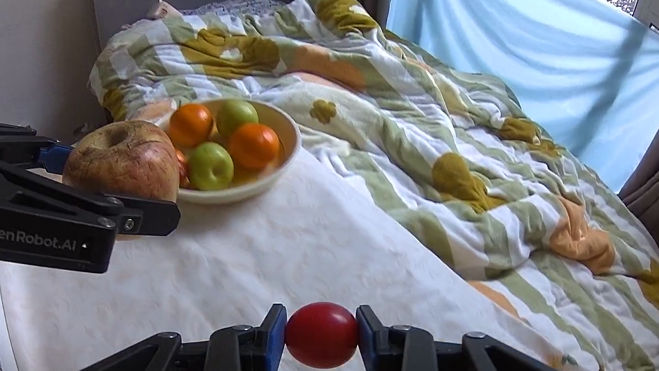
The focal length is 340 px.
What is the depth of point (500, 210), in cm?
58.7
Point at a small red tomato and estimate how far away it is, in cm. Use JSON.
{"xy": [320, 335], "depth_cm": 12.3}
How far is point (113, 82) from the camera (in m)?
0.85
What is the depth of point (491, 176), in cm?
74.6
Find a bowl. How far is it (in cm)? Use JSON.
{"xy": [272, 114], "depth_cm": 42.2}
